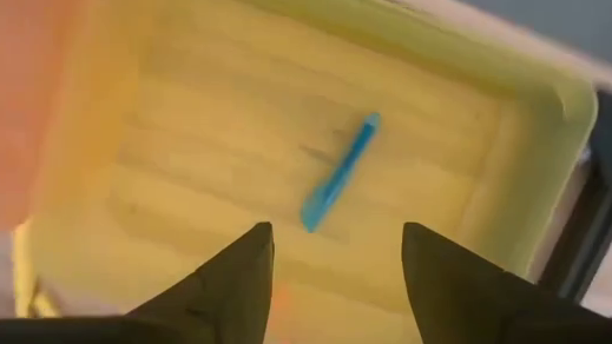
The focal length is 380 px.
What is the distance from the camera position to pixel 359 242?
10.58 inches

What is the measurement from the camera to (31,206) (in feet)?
0.825

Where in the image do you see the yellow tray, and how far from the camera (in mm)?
(166, 196), 256 mm

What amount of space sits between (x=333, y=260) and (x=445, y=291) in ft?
0.634

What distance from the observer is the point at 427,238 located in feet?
0.304

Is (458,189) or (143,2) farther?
(458,189)

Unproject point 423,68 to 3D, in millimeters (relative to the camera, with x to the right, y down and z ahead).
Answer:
(77, -68, 251)

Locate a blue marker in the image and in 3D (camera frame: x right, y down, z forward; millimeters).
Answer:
(340, 187), at (23, 11, 257)

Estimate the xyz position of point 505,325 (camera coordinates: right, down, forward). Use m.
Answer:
(0.032, 0.025, 0.061)

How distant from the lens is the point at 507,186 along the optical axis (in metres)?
0.259

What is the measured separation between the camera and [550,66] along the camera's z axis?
20.0cm

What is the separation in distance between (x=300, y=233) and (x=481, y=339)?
20.1cm

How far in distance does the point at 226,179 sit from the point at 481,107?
180 mm

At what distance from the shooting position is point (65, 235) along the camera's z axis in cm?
25.6

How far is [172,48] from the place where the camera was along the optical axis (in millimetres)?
242

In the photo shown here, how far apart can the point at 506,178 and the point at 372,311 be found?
13.3cm

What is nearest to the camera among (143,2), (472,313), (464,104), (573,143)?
(472,313)

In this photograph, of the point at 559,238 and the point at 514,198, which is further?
the point at 559,238

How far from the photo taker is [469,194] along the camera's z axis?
0.269m
